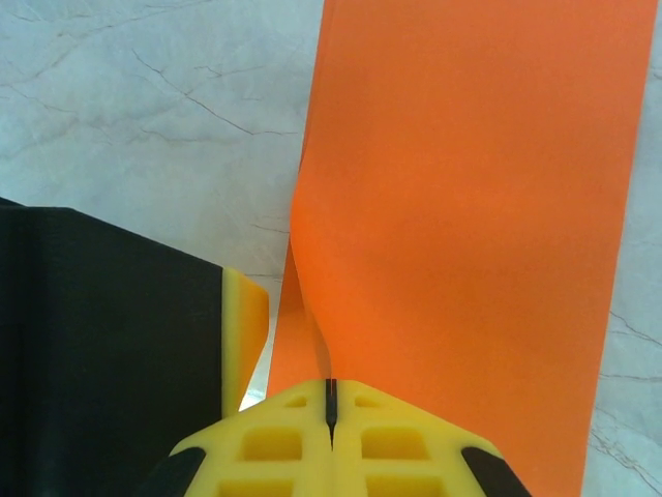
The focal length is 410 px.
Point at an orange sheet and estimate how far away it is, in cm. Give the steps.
Position in the image: (458, 207)
Endpoints: (293, 199), (616, 250)
Apparent size = √((616 − 293)² + (250 − 199)²) = 327 px
True size ≈ 9.7 cm
Depth = focal length × true size ÷ apparent size = 410 × 9.7 ÷ 327 = 12.2 cm
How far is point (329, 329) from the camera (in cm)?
13.0
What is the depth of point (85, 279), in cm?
6.6
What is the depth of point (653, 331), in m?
0.11
